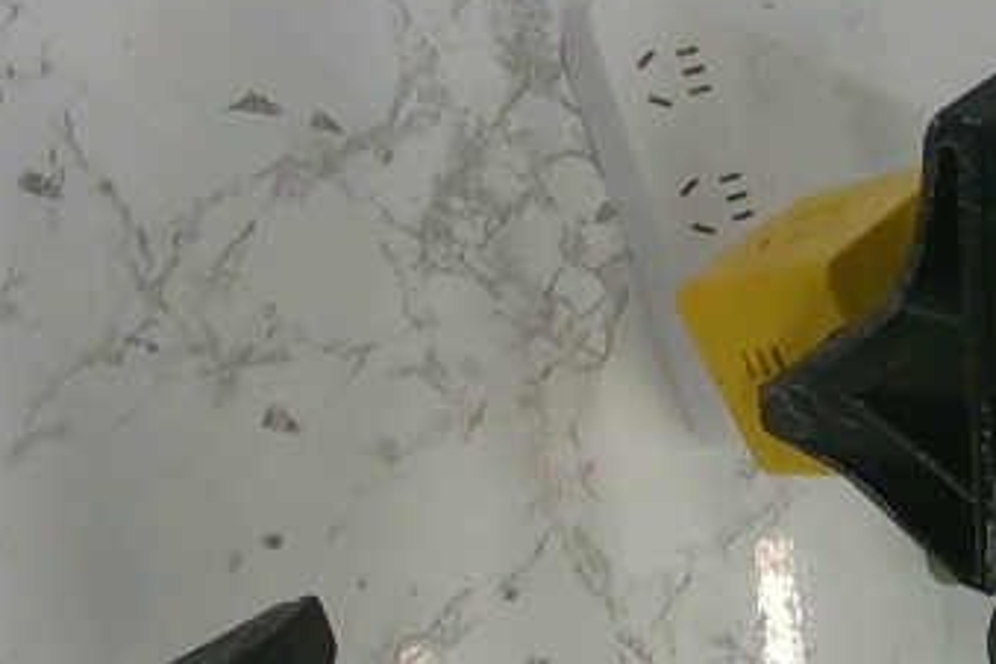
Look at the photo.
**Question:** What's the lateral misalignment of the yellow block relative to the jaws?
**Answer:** right by 35 mm

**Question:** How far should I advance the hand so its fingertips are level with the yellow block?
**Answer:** about 120 mm

